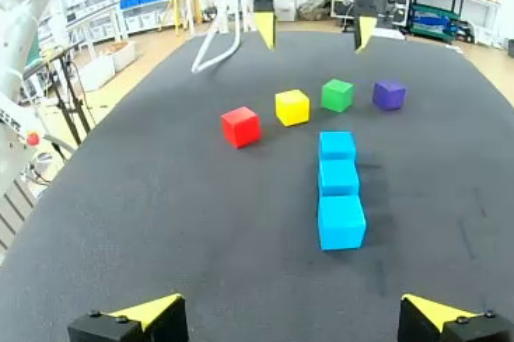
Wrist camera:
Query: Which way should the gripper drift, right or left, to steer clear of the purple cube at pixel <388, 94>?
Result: left
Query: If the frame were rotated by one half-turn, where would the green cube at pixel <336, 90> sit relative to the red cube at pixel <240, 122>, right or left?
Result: left
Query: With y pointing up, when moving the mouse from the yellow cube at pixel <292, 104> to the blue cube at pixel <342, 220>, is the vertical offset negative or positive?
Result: negative
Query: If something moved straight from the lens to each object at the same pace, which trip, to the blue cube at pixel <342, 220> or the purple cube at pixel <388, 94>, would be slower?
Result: the purple cube
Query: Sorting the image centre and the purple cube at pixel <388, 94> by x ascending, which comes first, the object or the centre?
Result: the centre
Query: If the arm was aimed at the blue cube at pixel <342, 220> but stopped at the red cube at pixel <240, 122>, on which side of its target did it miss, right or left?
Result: left
